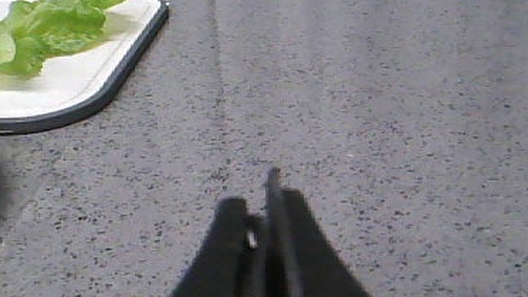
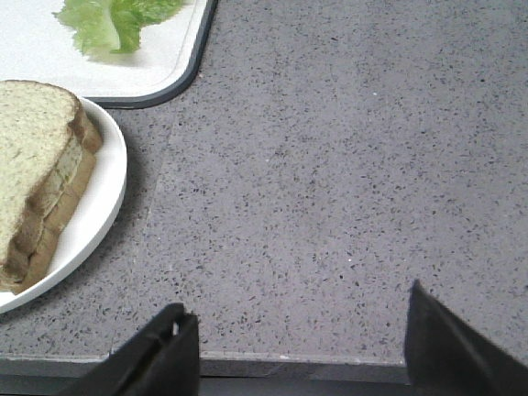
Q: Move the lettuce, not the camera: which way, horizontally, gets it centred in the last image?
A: right
